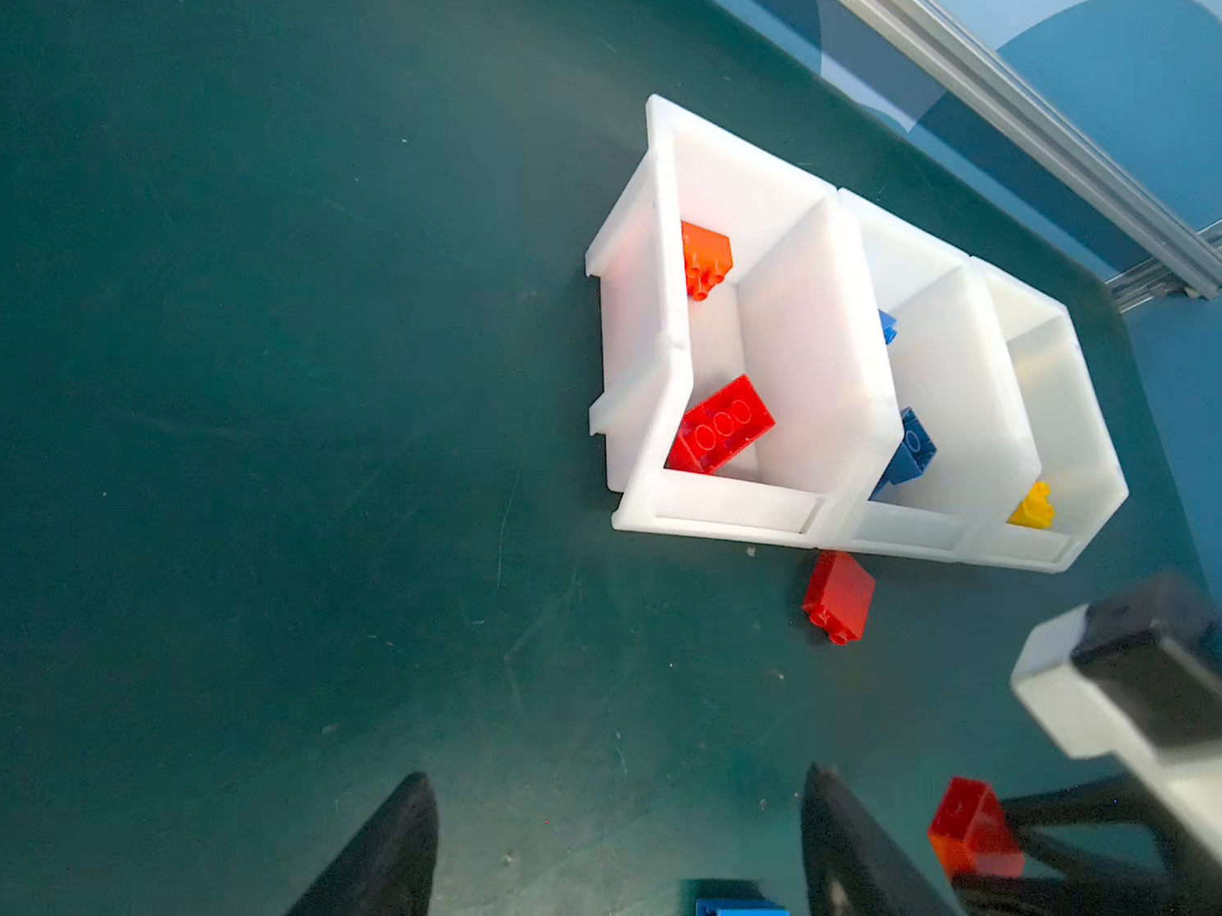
Operator: If the held red brick located at (976, 828) is your reference, is the loose red brick located at (838, 598) up or down in this image?
Robot: up
Operator: Is the measured width of the held red brick located at (976, 828) below 20 mm? Return a boolean.
Robot: false
Operator: Should the loose red brick located at (838, 598) be slid right or left to be centred horizontally, assuming the camera doesn't move?
Robot: left
